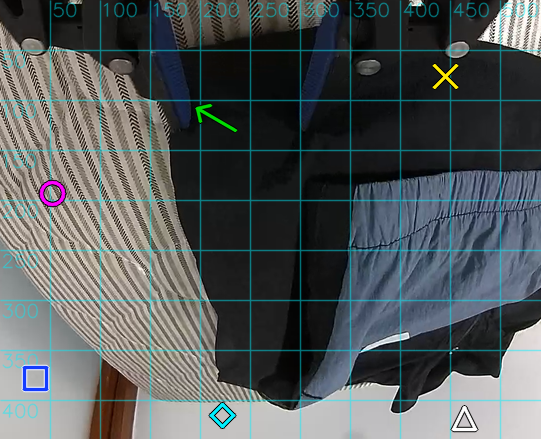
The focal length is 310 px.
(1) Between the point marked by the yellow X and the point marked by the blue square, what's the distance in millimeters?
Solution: 548 millimeters
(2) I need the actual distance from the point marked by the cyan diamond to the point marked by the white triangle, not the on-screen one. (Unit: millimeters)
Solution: 425 millimeters
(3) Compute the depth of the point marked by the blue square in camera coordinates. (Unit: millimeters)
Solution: 308 millimeters
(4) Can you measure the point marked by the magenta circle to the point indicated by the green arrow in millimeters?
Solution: 126 millimeters
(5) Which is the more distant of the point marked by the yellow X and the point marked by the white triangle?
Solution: the point marked by the white triangle
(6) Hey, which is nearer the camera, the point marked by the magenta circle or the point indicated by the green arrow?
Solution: the point indicated by the green arrow
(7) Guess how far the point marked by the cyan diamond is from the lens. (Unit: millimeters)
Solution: 450 millimeters
